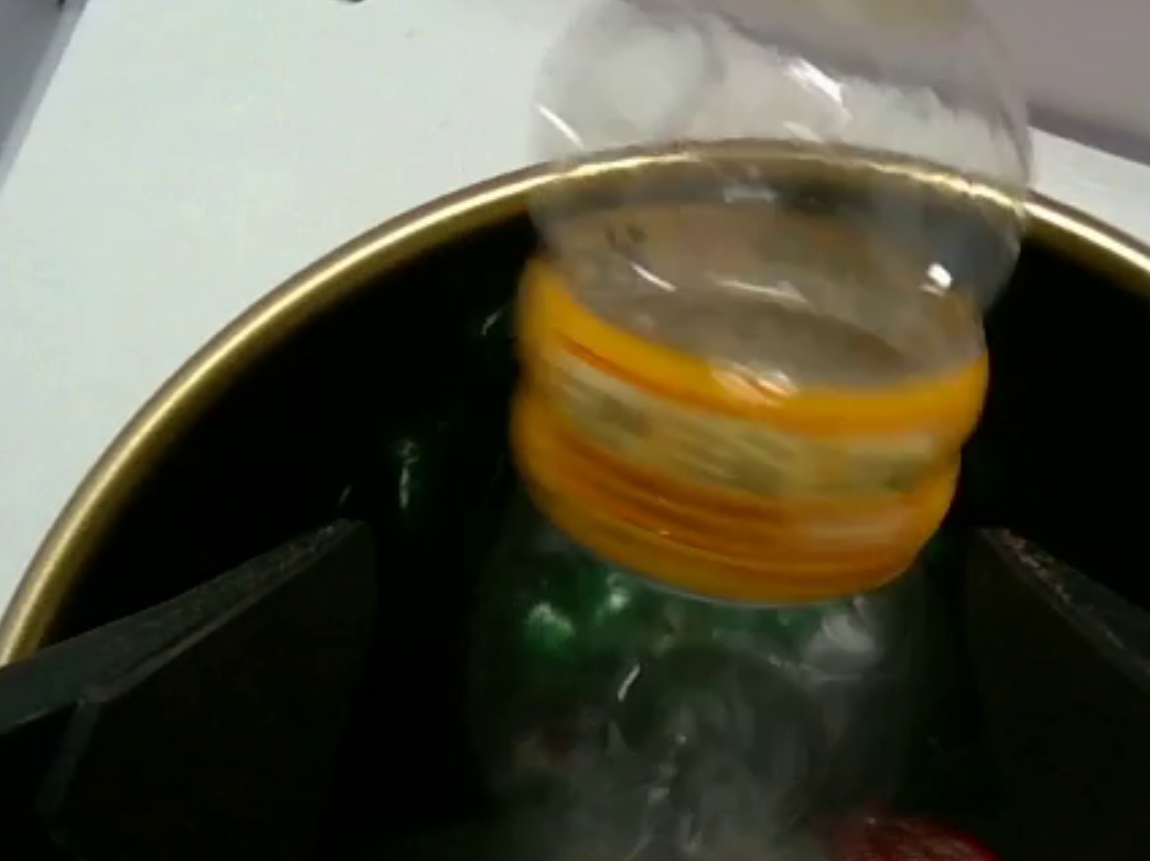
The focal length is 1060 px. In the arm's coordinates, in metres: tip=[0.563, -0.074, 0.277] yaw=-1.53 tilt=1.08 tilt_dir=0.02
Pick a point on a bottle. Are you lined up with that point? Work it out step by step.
Bottle: pixel (757, 352)
Going straight down, the gripper lands at: (665, 550)
Error right in the image: about 0.012 m
Error up in the image: about 0.026 m
Image right, in the arm's axes = (cos(yaw), sin(yaw)) = (cos(-1.53), sin(-1.53)) = (0.041, -0.999)
Image up, in the arm's axes = (-sin(yaw), cos(yaw)) = (0.999, 0.041)
Move = error right * image right + error up * image up = 0.012 * (0.041, -0.999) + 0.026 * (0.999, 0.041) = (0.026, -0.011) m
New position = tip + move = (0.563, -0.074) + (0.026, -0.011) = (0.589, -0.085) m
Distance to move = sqrt(0.026^2 + (-0.011)^2) = 0.028 m
Lined up (within 0.02 m)? 0.028 >= 0.02, so no
